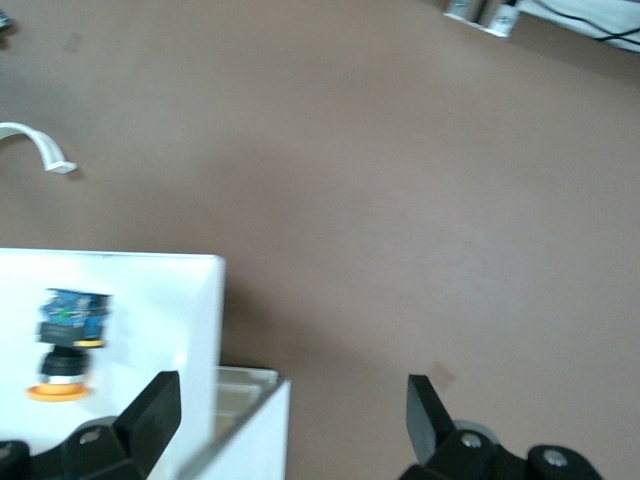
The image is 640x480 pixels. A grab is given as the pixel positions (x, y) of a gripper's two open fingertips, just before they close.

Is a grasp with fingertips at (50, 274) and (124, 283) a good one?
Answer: No

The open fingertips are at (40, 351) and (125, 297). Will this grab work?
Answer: No

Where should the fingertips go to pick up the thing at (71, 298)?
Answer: [[62, 282], [110, 349]]

